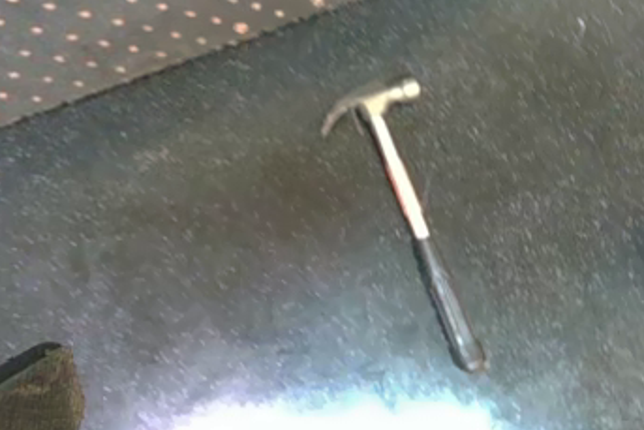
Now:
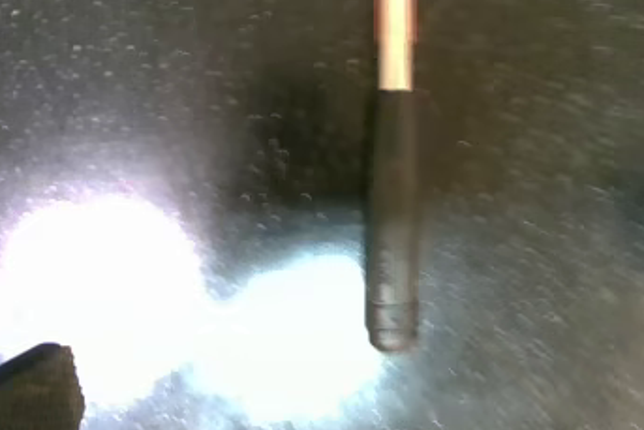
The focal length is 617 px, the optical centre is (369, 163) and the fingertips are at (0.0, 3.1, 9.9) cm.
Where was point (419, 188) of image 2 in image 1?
[454, 279]
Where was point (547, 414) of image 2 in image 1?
[578, 382]
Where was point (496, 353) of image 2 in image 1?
[531, 355]
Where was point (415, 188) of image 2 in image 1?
[452, 280]
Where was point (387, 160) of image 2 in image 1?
[432, 272]
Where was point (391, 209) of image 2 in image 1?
[443, 294]
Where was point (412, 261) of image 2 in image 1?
[466, 316]
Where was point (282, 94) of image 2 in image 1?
[369, 260]
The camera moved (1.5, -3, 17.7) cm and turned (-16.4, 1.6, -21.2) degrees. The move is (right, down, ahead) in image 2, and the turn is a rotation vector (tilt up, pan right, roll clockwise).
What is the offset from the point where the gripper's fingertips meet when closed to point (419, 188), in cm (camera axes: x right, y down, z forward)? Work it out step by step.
Same point in image 1: (454, 279)
Lens distortion: small
Without the rotation = (454, 279) rotated by (16.4, -1.6, 21.2) degrees = (421, 124)
Parallax in y = 124 - 188 = -64 px
Pixels from centre = 124 - 163 = -39 px
Depth = (focal length * move down - pixels from centre * move ahead) / parallax = (617 * (-3) - (-39) * 17.7) / (-64) = (-1851 - (-690.3)) / (-64) = -1160.7 / (-64) = 18.1 cm
Right of the camera = (x - centre x) * depth / focal length = (419 - 369) * 18.1 / 617 = 1.5 cm
Down from the camera = (y - centre y) * depth / focal length = (188 - 163) * 18.1 / 617 = 0.7 cm
Offset = (right, down, depth) - fingertips = (1.5, 0.7, 18.1) - (0.0, 3.1, 9.9) = (1.5, -2.4, 8.2) cm
Between the fingers? no
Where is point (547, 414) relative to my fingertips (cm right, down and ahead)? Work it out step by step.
Same point in image 1: (578, 382)
Lens distortion: small
Without the rotation = (578, 382) rotated by (16.4, -1.6, 21.2) degrees = (490, 252)
Parallax in y = 252 - 414 = -162 px
Pixels from centre = 252 - 163 = 89 px
Depth = (focal length * move down - pixels from centre * move ahead) / parallax = (617 * (-3) - 89 * 17.7) / (-162) = (-1851 - 1575.3) / (-162) = -3426.3 / (-162) = 21.2 cm
Right of the camera = (x - centre x) * depth / focal length = (547 - 369) * 21.2 / 617 = 6.1 cm
Down from the camera = (y - centre y) * depth / focal length = (414 - 163) * 21.2 / 617 = 8.6 cm
Offset = (right, down, depth) - fingertips = (6.1, 8.6, 21.2) - (0.0, 3.1, 9.9) = (6.1, 5.5, 11.3) cm
Between the fingers? no
